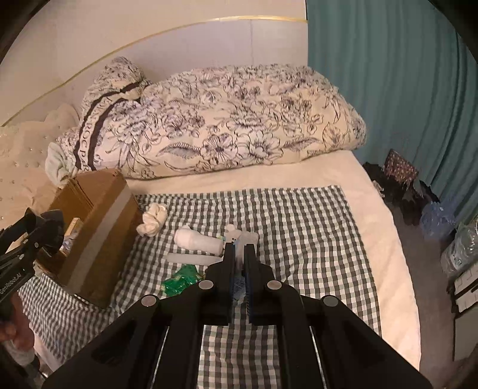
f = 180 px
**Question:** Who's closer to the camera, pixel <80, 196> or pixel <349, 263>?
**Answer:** pixel <349, 263>

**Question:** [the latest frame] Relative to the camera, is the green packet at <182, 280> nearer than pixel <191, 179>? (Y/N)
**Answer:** Y

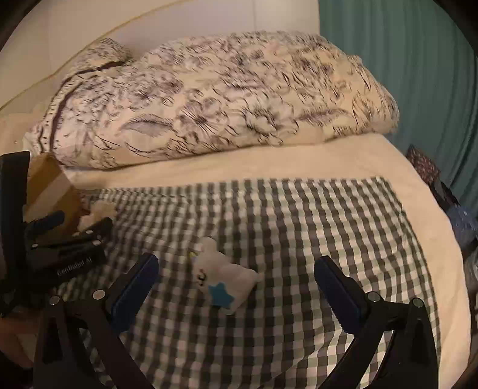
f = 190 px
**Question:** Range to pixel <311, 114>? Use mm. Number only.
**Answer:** 324

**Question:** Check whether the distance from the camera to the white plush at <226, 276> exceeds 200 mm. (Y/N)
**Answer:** N

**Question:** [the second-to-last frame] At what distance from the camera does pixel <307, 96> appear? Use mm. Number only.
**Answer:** 526

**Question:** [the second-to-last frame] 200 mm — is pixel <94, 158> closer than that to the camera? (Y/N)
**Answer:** N

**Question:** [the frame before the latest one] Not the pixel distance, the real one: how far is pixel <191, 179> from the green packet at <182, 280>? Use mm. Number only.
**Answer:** 316

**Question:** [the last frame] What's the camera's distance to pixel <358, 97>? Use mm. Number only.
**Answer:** 322

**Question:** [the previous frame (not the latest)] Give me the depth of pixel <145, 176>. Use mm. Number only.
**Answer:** 530

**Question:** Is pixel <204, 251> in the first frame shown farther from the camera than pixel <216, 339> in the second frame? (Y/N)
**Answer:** Y

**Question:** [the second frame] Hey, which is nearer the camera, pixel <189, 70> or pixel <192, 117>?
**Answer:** pixel <192, 117>

